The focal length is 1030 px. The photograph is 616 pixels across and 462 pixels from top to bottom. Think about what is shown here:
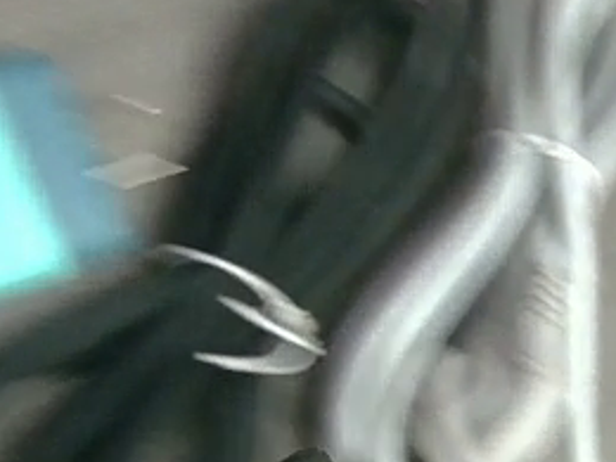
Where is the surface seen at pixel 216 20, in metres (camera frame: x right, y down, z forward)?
(-0.019, -0.048, 0.256)

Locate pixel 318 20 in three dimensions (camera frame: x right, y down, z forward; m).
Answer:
(0.004, -0.047, 0.245)

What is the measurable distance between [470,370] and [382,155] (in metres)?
0.053

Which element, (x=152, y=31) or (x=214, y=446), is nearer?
(x=214, y=446)

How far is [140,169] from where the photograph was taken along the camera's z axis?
243 mm

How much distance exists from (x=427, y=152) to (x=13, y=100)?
8.6 cm

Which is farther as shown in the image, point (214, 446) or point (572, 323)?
point (572, 323)

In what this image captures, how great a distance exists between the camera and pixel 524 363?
22.4 cm

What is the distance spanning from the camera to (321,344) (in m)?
0.239

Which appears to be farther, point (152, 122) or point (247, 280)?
point (152, 122)

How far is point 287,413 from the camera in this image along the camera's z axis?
0.804 ft

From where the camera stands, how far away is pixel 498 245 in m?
0.245

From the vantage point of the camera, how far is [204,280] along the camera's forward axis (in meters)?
0.215

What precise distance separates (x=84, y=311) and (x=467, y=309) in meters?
0.082

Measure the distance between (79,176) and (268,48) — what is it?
0.056m

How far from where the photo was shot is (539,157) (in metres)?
0.249

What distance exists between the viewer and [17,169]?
20.6cm

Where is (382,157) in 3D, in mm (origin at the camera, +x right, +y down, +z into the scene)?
(18, -17, 240)

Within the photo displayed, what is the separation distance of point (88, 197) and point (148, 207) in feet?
0.107

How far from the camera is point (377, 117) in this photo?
237mm

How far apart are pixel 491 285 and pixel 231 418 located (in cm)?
6.9
